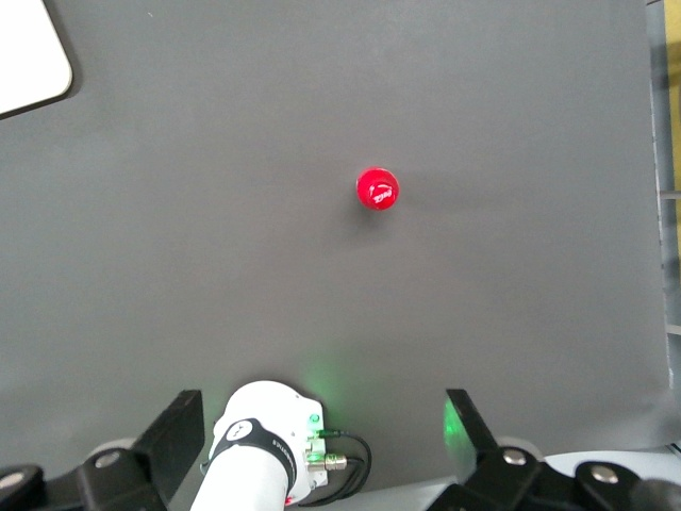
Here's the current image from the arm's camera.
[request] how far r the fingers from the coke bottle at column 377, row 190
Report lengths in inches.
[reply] 12.5 inches.
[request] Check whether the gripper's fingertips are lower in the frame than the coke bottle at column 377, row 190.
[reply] Yes.
